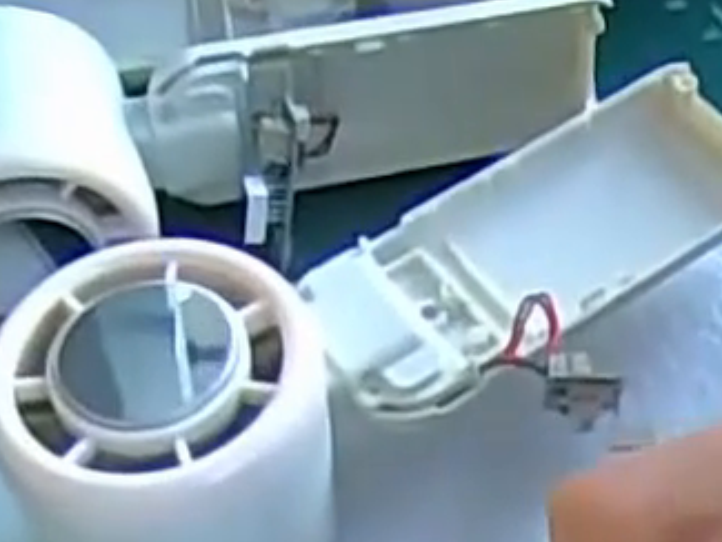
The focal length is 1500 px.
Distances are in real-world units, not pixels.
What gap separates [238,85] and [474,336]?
8.3 centimetres

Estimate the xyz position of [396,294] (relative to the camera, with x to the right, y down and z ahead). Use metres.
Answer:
(0.007, 0.005, 0.296)

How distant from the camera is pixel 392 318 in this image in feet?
0.941

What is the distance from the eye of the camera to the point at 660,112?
1.062 ft

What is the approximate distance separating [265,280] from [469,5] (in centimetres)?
10.3

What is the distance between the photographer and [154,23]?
372 mm

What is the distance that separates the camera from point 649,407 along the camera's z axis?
30.3 centimetres

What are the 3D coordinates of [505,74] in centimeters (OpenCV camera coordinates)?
(3.5, -4.8, 36.1)

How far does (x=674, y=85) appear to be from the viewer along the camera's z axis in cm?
32.4

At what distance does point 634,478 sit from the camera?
21.3 cm

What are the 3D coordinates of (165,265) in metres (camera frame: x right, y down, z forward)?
(-0.034, -0.001, 0.267)

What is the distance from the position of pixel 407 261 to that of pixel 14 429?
0.297ft

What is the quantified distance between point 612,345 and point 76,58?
5.49 inches

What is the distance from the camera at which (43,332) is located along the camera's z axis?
265mm

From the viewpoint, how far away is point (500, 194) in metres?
0.311

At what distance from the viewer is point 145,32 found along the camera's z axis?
36.9 centimetres

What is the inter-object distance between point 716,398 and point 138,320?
120mm
